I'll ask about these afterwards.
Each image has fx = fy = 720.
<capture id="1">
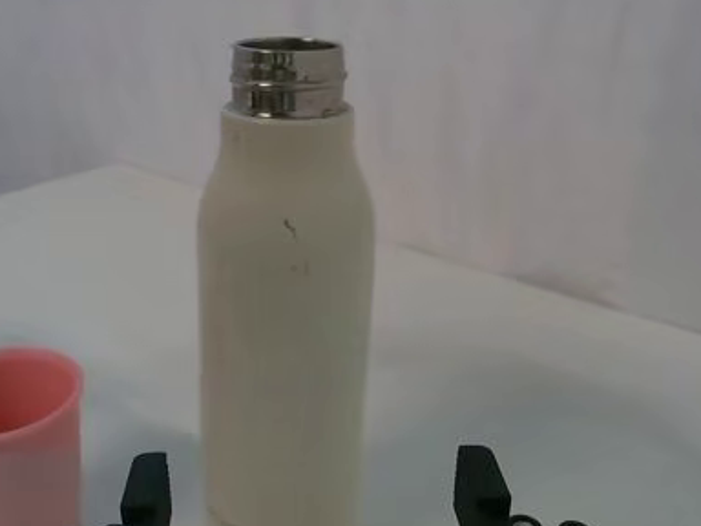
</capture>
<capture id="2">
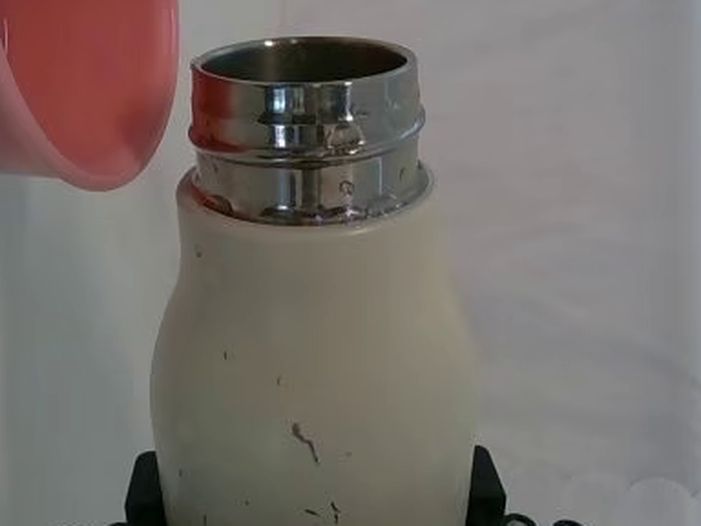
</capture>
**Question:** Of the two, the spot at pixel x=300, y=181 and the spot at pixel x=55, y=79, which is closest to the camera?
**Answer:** The spot at pixel x=300, y=181

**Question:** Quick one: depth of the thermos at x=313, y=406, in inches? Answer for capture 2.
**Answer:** 5.0 in

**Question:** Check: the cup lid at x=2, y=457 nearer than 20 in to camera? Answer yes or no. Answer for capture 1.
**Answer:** Yes

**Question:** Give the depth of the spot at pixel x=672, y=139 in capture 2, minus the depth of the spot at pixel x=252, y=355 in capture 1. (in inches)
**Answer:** 9.4 in

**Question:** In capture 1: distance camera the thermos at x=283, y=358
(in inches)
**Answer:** 10.0 in

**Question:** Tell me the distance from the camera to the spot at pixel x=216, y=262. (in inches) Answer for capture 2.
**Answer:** 4.9 in

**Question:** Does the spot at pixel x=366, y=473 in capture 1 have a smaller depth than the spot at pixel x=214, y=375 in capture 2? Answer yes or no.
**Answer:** No

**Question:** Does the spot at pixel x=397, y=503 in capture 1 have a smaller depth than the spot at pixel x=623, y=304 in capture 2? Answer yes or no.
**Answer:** Yes

